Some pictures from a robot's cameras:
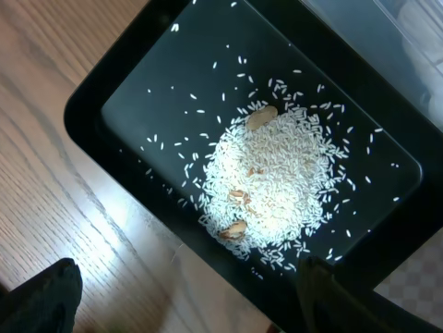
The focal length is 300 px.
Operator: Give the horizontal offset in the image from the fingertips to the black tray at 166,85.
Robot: Left: 17 mm
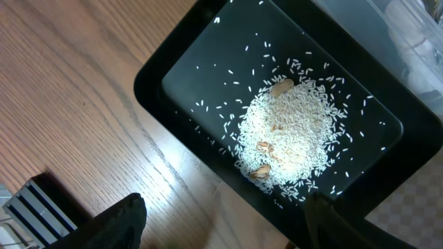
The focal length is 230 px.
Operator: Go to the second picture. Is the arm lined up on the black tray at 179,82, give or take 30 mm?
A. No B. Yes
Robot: A. No
